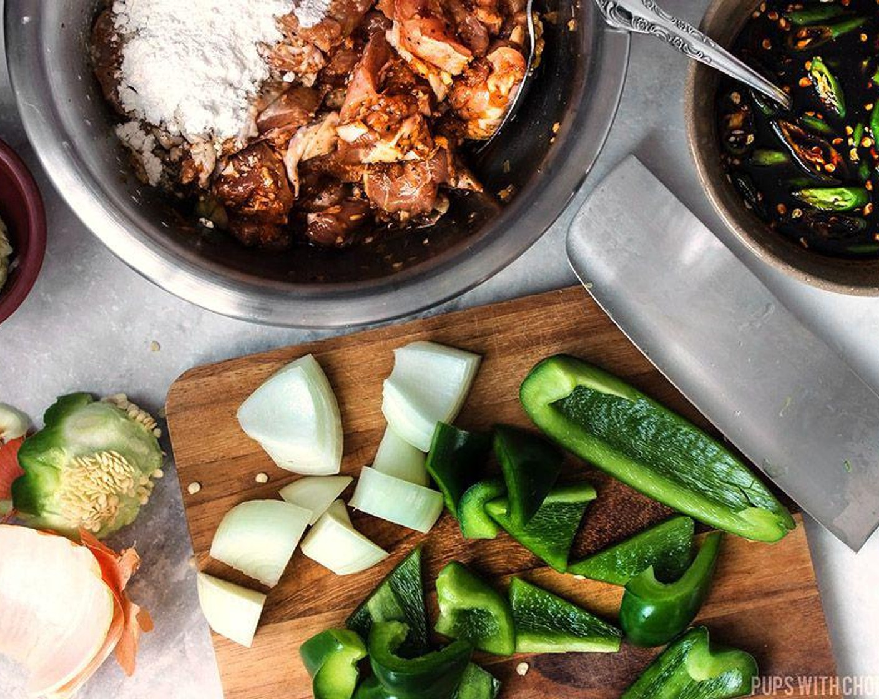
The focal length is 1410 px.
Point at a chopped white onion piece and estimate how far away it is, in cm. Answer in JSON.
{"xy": [296, 419], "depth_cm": 56.4}
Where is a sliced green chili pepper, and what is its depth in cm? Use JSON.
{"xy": [650, 447], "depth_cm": 57.5}
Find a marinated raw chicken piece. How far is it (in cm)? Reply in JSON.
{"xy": [256, 195], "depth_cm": 51.3}
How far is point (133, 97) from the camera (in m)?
0.50
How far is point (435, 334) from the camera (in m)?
0.58
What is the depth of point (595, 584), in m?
0.58
